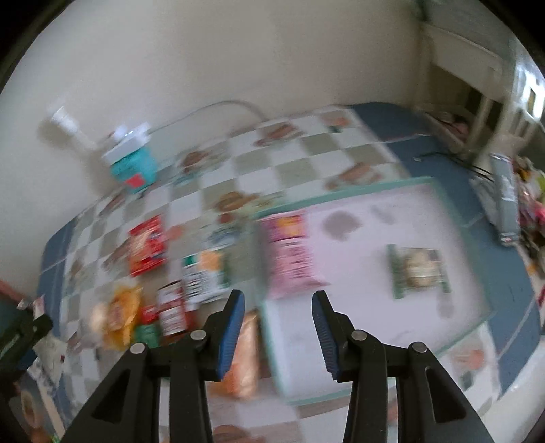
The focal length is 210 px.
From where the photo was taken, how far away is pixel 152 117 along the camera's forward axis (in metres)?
0.32

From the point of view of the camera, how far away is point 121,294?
23.4 centimetres

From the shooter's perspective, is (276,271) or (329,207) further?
(329,207)

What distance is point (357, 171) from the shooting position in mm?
313

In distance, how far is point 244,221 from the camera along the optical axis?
301 mm

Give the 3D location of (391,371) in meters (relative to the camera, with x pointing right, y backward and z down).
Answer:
(0.043, -0.058, 0.049)

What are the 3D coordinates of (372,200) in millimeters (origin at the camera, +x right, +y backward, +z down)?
(141, -282, -58)

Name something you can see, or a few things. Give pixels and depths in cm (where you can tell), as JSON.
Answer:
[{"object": "red packet", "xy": [148, 245], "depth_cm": 27.6}, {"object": "yellow bag", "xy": [121, 314], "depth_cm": 21.6}, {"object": "green packet", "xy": [417, 269], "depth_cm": 20.3}, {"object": "green-and-white packet", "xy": [204, 276], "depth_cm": 24.0}, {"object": "grey box", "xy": [504, 200]}, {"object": "orange bag", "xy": [247, 354], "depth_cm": 18.2}]

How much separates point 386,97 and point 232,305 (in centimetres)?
61.9

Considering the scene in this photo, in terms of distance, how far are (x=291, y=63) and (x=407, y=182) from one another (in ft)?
1.07

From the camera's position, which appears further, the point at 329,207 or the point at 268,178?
the point at 268,178

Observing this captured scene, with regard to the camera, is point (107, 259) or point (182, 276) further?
point (107, 259)

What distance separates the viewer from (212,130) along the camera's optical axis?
0.41m

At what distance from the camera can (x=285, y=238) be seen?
233 millimetres

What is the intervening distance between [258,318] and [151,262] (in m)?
0.18

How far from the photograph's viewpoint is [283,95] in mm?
382

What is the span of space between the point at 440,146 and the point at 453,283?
322 mm

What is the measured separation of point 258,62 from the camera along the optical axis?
0.30 metres
